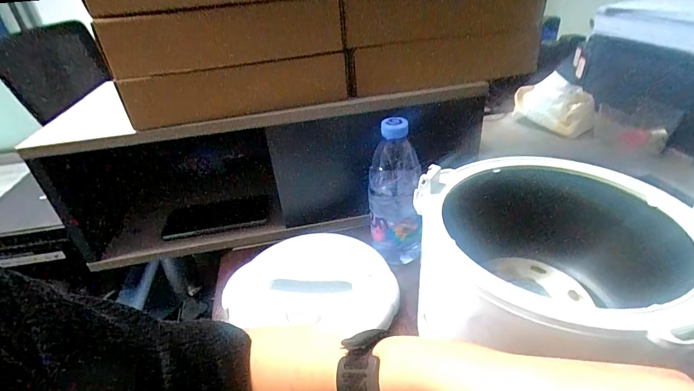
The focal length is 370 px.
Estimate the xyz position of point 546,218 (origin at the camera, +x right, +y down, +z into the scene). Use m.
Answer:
(0.216, 0.025, 0.397)

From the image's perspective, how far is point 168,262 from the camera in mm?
574

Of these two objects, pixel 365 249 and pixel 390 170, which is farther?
pixel 365 249

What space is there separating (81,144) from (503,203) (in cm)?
51.3

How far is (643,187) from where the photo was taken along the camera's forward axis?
0.327 meters

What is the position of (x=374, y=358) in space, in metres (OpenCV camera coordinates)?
(0.018, 0.103, 0.232)

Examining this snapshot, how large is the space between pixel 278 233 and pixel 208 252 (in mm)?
109

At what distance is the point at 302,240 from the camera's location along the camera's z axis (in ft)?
1.751

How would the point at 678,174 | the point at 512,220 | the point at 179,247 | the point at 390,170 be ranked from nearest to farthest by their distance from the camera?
the point at 512,220, the point at 390,170, the point at 179,247, the point at 678,174

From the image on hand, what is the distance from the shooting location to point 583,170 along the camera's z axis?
1.181 ft

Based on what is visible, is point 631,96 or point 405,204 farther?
point 631,96

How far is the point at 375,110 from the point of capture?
0.500 metres

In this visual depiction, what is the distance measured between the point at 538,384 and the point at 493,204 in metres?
0.237

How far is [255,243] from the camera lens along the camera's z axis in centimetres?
57.6

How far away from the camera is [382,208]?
47.7cm

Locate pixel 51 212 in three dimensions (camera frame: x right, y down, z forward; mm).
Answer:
(-529, 31, 656)

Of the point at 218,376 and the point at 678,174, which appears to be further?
the point at 678,174

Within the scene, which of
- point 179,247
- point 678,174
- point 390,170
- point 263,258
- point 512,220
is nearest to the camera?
point 512,220

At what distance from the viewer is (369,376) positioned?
0.228 metres

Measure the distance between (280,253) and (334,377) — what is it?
0.905 feet

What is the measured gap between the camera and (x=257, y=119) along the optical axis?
1.578 feet

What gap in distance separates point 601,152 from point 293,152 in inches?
26.00

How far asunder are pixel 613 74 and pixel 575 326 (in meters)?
0.784
